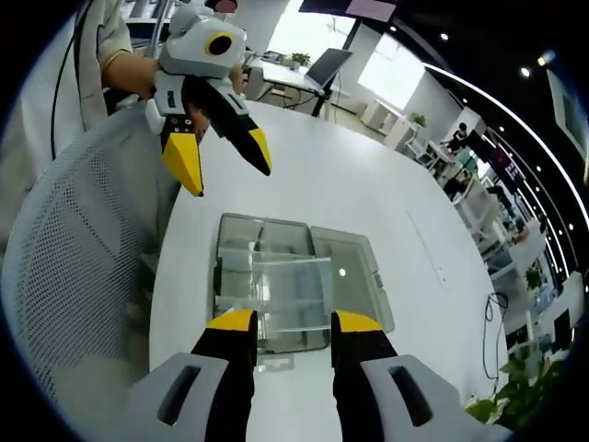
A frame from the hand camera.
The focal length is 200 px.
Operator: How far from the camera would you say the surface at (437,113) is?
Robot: Depth: 384.7 centimetres.
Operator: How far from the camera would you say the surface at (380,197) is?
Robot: Depth: 49.3 centimetres.
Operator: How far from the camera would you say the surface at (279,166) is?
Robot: Depth: 41.3 centimetres.
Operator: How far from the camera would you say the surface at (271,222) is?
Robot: Depth: 25.1 centimetres.
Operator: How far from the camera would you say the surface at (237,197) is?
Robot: Depth: 31.7 centimetres.
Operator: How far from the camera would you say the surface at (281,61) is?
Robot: Depth: 232.7 centimetres.
